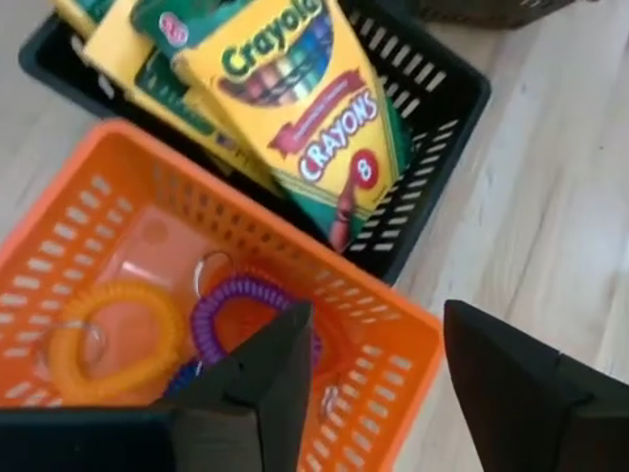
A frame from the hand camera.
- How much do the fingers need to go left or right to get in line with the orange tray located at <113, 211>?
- left by 10.3 cm
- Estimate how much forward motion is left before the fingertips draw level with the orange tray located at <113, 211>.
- approx. 7.1 cm
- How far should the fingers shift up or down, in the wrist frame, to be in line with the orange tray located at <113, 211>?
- up by 0.7 cm
